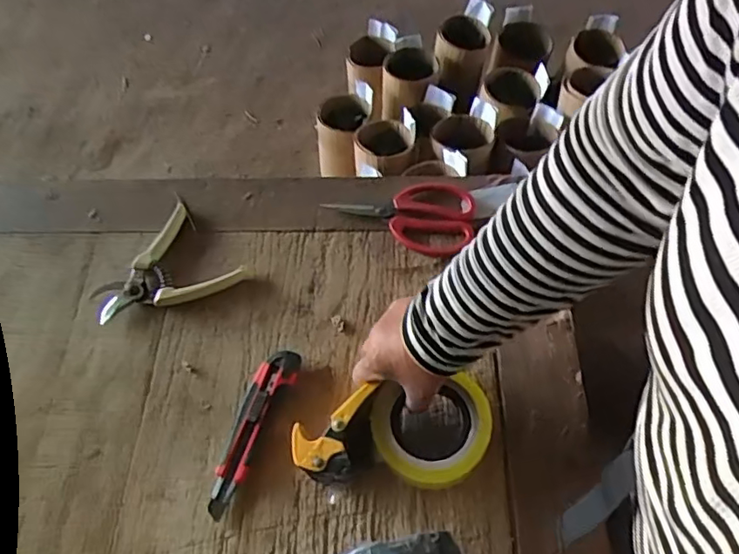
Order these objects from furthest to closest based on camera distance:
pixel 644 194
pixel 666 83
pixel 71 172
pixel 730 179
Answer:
pixel 71 172 → pixel 644 194 → pixel 666 83 → pixel 730 179

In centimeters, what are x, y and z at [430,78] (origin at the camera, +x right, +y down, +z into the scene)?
(14.0, -45.1, 133.3)

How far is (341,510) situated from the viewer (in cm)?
56.0

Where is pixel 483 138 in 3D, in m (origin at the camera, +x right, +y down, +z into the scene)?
(0.237, -0.287, 1.220)

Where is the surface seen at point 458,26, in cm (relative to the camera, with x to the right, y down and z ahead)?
(21.0, -58.9, 137.9)

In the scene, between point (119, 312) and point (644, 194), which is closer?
point (644, 194)

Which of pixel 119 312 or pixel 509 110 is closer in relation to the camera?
pixel 119 312

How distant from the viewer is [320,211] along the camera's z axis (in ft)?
2.370

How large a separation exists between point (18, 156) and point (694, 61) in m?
1.805

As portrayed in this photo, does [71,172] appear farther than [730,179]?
Yes

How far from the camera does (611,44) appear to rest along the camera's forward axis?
1499mm

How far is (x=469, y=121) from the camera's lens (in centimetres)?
122.8

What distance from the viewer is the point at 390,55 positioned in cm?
139.2

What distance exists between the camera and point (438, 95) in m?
1.322

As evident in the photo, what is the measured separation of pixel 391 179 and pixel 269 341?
0.854ft

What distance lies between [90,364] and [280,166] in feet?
3.779

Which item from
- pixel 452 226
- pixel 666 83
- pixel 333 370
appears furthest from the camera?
pixel 452 226

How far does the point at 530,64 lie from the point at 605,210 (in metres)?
1.066

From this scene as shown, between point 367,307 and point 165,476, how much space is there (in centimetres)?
27.1

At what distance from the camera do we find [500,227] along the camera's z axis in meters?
0.438

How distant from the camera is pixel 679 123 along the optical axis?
28.8 centimetres

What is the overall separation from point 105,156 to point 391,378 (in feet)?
5.001

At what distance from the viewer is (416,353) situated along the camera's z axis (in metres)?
0.512
